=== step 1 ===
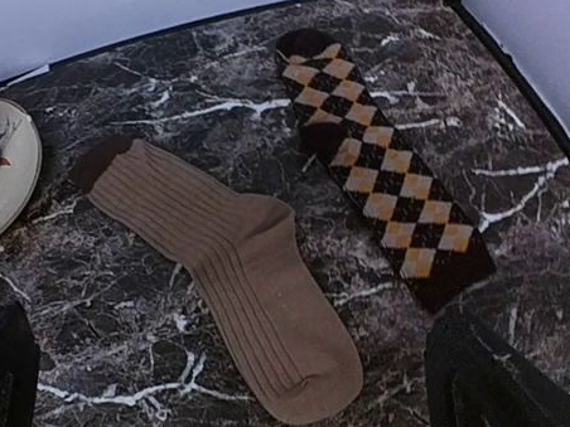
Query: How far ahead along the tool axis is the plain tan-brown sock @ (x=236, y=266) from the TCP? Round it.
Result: I'd say 18 centimeters.
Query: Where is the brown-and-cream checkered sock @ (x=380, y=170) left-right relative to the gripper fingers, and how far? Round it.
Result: Approximately 13 centimeters right.
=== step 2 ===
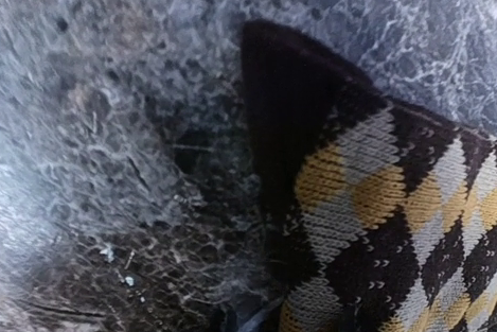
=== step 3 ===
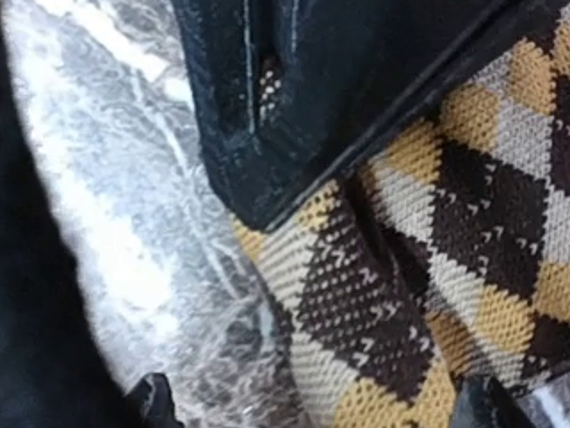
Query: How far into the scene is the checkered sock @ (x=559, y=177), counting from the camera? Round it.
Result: Roughly 11 centimeters from the viewpoint.
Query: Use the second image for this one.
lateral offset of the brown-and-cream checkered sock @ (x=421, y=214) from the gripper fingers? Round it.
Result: My estimate is 3 centimeters right.
